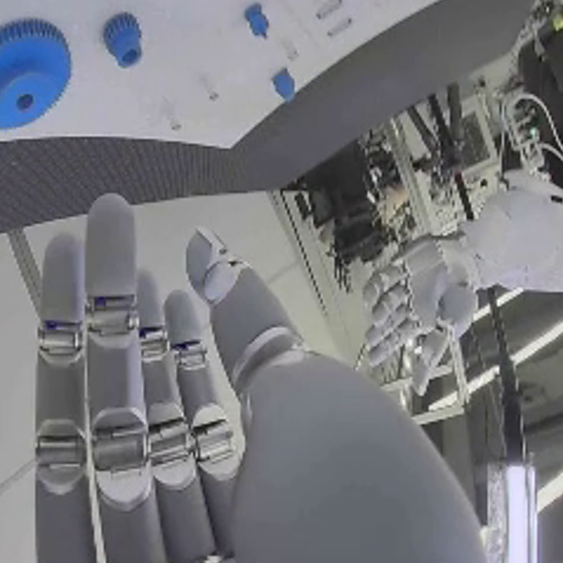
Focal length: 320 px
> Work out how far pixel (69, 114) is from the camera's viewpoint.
211 mm
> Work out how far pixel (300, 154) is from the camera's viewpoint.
661 mm
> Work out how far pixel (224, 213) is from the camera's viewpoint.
1384 mm
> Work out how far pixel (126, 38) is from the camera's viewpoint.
169 mm
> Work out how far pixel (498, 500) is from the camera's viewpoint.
508 mm
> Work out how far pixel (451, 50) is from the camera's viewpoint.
450 mm
